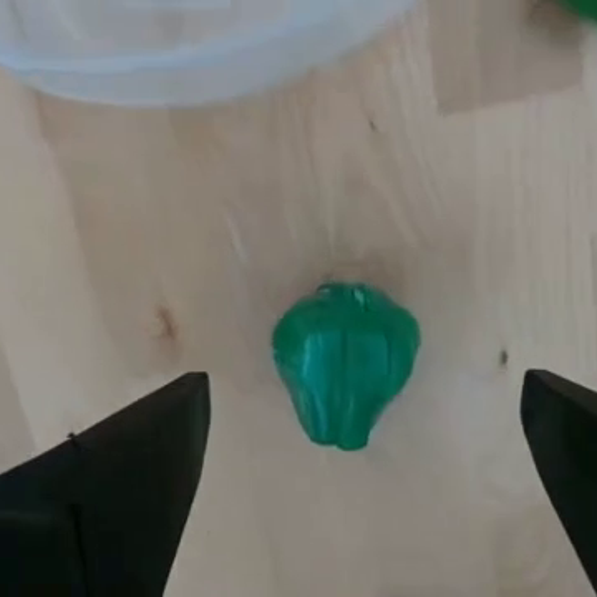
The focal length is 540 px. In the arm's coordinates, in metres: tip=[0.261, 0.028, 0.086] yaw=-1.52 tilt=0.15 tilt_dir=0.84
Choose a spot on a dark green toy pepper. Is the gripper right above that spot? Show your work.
Dark green toy pepper: pixel (345, 334)
Where the gripper would land: (367, 305)
Gap right in the picture ≈ -0.006 m
Gap up in the picture ≈ -0.009 m
Picture right, in the arm's axes = (cos(yaw), sin(yaw)) = (cos(-1.52), sin(-1.52)) = (0.051, -0.999)
Picture up, in the arm's axes = (-sin(yaw), cos(yaw)) = (0.999, 0.051)
Move = gap right · picture right + gap up · picture up = -0.006 · (0.051, -0.999) + (-0.009) · (0.999, 0.051) = (-0.009, 0.006) m
New position = tip + move = (0.261, 0.028) + (-0.009, 0.006) = (0.252, 0.034) m
Distance to move = √((-0.009)² + 0.006²) = 0.011 m
Lined up (within 0.02 m)? 0.011 < 0.02, so yes
